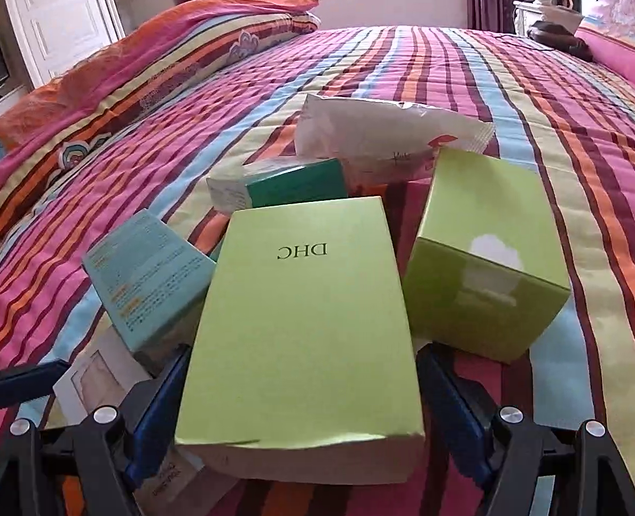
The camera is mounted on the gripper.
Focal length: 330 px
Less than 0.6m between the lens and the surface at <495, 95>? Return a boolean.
True
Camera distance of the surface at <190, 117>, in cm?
Roughly 43.1cm from the viewpoint.
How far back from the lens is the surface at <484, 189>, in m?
It's about 0.119m away.
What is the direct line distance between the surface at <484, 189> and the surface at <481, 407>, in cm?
I'd say 8.4cm.
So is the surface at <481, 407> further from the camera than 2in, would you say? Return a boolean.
True
